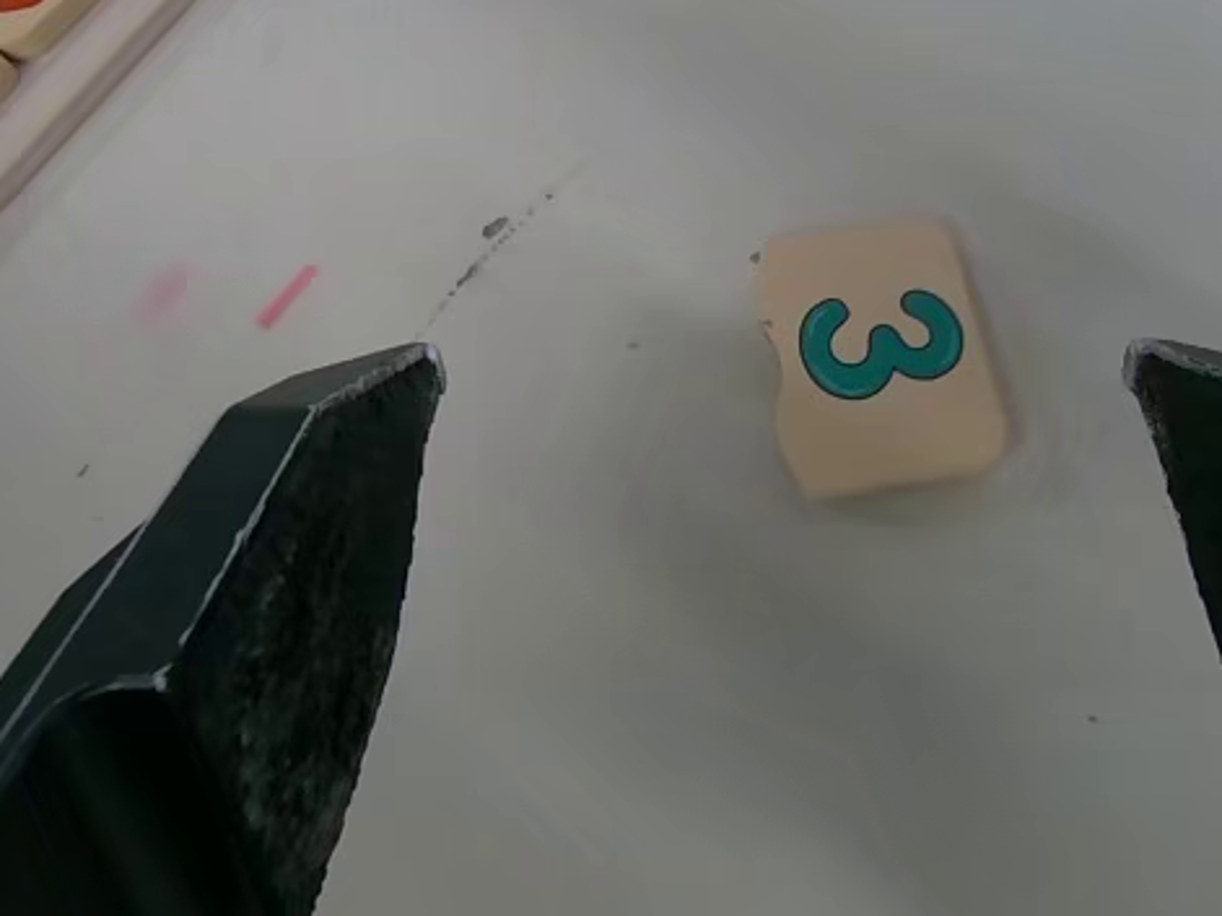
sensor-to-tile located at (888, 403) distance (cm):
13.0
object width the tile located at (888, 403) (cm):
2.7
